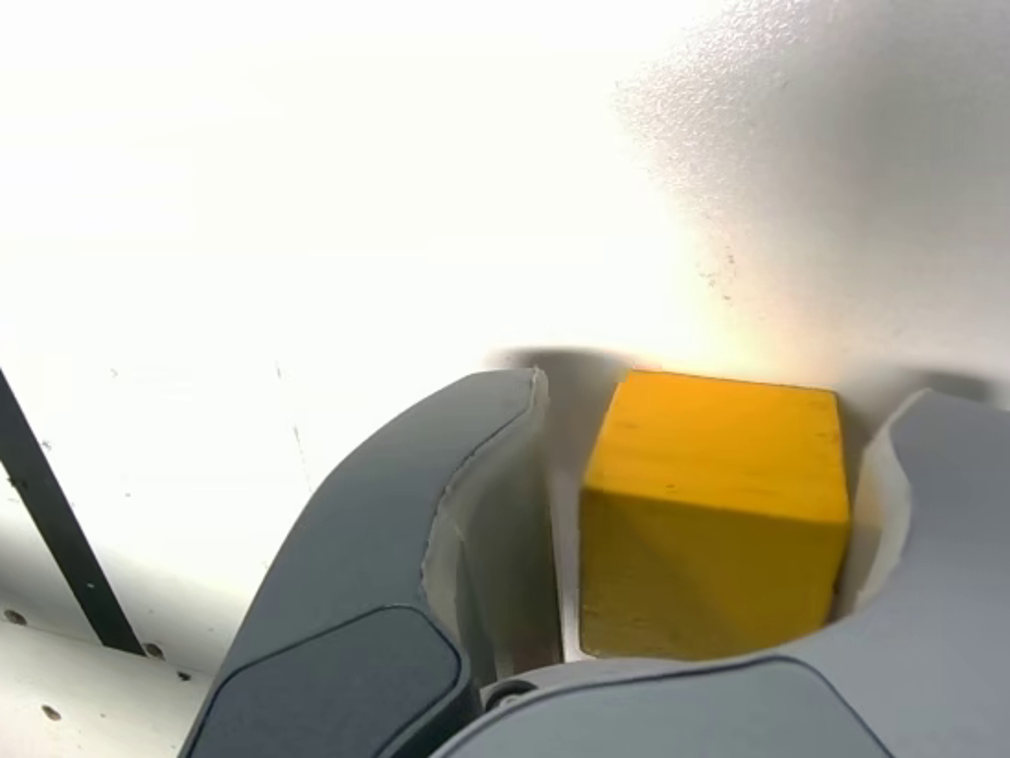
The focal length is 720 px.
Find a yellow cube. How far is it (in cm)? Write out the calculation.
Position in the image: (716, 514)
Opposite edges: (580, 516), (849, 516)
Span in pixels = 849 - 580 = 269 px
Physical span ≈ 4.0 cm
Depth = focal length * physical span / span in pixels = 720 * 4.0 / 269 = 10.7 cm
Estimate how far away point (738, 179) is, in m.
0.119
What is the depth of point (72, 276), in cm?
17.2
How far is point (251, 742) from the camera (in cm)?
6.4
